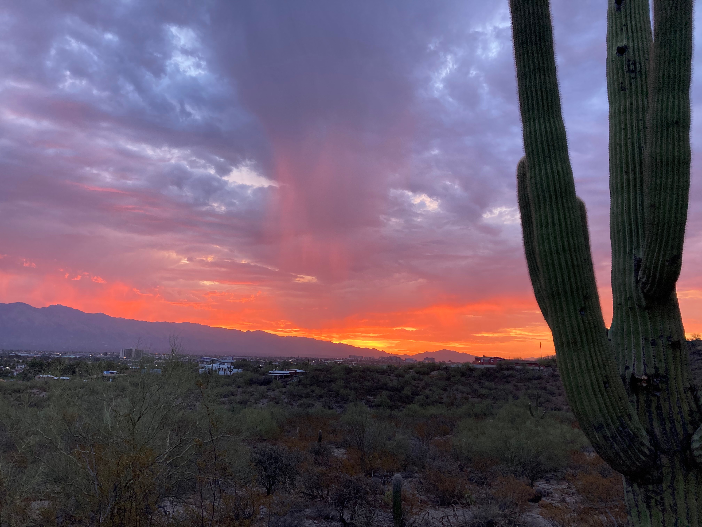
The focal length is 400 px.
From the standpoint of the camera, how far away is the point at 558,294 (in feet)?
11.8

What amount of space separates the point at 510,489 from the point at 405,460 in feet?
12.4

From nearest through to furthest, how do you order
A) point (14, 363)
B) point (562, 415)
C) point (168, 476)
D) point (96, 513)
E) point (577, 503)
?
point (96, 513) → point (168, 476) → point (577, 503) → point (562, 415) → point (14, 363)

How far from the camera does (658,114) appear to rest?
3791mm

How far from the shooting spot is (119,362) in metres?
13.6

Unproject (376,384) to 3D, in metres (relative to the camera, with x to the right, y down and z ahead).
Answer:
(1.85, 8.81, 29.47)

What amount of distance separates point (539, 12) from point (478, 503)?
936 cm

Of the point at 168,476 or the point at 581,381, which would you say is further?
the point at 168,476

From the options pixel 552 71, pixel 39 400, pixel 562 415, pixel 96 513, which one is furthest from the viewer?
pixel 562 415

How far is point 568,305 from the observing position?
3.55 m

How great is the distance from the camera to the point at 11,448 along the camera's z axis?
1181 cm

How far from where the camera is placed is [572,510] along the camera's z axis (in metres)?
9.16

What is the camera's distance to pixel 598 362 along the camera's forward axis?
11.3 ft

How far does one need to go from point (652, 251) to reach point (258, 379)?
28.8 m

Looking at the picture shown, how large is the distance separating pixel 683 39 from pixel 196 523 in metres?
8.64

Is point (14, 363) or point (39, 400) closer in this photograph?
point (39, 400)

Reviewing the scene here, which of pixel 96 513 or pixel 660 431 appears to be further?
pixel 96 513

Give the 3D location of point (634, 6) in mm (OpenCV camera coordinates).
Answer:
(3147, -2851, 4488)

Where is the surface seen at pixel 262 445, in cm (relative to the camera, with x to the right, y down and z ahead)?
(-272, 563, 1248)

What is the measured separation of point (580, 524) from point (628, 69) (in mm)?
8061

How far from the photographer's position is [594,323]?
3.48 m

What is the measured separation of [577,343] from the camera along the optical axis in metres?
3.50

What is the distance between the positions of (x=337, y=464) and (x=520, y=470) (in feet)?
17.5
